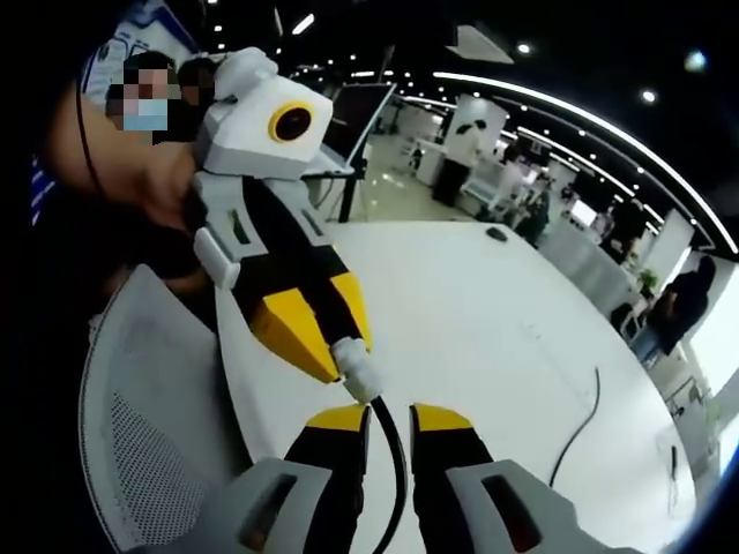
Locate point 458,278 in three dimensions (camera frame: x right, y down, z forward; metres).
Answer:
(0.194, -0.018, 0.582)

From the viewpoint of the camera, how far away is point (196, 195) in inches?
3.76

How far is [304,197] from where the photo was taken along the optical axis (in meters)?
0.15

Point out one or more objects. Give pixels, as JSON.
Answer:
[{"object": "cable", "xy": [398, 457]}]

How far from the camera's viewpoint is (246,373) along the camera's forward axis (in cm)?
27.3

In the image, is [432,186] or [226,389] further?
[432,186]

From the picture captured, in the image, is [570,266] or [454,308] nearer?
[454,308]

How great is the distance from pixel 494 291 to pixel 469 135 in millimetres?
3035

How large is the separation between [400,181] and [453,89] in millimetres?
3203

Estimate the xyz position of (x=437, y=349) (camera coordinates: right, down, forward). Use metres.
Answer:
(0.096, 0.106, 0.394)

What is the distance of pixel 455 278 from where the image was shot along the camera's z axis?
57.7cm

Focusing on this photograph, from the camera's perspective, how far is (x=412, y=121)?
474.6cm

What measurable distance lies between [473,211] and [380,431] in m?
3.43

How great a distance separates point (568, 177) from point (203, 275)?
17.003ft

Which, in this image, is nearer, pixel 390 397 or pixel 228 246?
pixel 228 246

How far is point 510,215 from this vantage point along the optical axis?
2.72 meters

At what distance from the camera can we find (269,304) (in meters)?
0.10

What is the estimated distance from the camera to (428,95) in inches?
178.51
